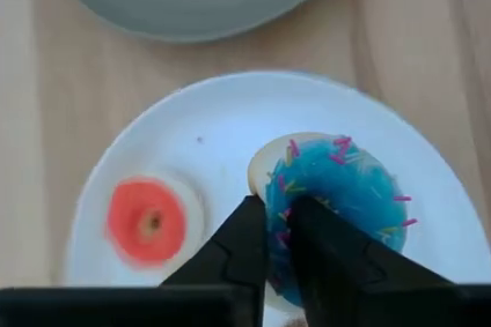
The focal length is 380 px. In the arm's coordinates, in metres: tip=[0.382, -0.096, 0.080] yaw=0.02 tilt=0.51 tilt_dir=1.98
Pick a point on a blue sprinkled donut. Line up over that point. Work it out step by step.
Blue sprinkled donut: at (341, 198)
Spot straight below the gripper: (294, 195)
Offset right in the picture ≈ 0.019 m
Offset up in the picture ≈ 0.003 m
Picture right, in the arm's axes = (cos(yaw), sin(yaw)) = (cos(0.02), sin(0.02)) = (1.000, 0.020)
Picture up, in the arm's axes = (-sin(yaw), cos(yaw)) = (-0.020, 1.000)
Move = offset right × picture right + offset up × picture up = 0.019 × (1.000, 0.020) + 0.003 × (-0.020, 1.000) = (0.019, 0.003) m
Target = tip + move = (0.382, -0.096) + (0.019, 0.003) = (0.401, -0.093) m
Distance to move = √(0.019² + 0.003²) = 0.019 m
Lined up before the move (within 0.02 m)? 0.019 < 0.02, so yes
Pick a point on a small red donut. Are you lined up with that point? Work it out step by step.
Small red donut: at (146, 220)
Spot straight below the gripper: (294, 195)
Offset right in the picture ≈ -0.071 m
Offset up in the picture ≈ -0.012 m
Picture right, in the arm's axes = (cos(yaw), sin(yaw)) = (cos(0.02), sin(0.02)) = (1.000, 0.020)
Picture up, in the arm's axes = (-sin(yaw), cos(yaw)) = (-0.020, 1.000)
Move = offset right × picture right + offset up × picture up = -0.071 × (1.000, 0.020) + (-0.012) × (-0.020, 1.000) = (-0.071, -0.013) m
Target = tip + move = (0.382, -0.096) + (-0.071, -0.013) = (0.311, -0.109) m
Distance to move = √((-0.071)² + (-0.013)²) = 0.072 m
Lined up (within 0.02 m)? 0.072 ≥ 0.02, so no
